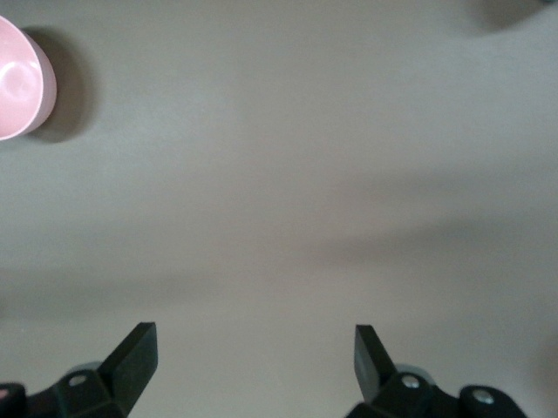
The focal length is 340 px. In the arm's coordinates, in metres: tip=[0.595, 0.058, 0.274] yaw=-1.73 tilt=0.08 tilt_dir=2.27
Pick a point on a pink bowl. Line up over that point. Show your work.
Pink bowl: pixel (28, 82)
Spot straight below the gripper: (282, 218)
Offset right in the picture ≈ -0.308 m
Offset up in the picture ≈ 0.172 m
Picture right, in the arm's axes = (cos(yaw), sin(yaw)) = (cos(-1.73), sin(-1.73)) = (-0.159, -0.987)
Picture up, in the arm's axes = (-sin(yaw), cos(yaw)) = (0.987, -0.159)
Move = offset right × picture right + offset up × picture up = -0.308 × (-0.159, -0.987) + 0.172 × (0.987, -0.159) = (0.219, 0.277) m
Goal = tip + move = (0.595, 0.058) + (0.219, 0.277) = (0.814, 0.335) m
Distance to move = √(0.219² + 0.277²) = 0.353 m
Lined up already (within 0.02 m)? 0.353 ≥ 0.02, so no
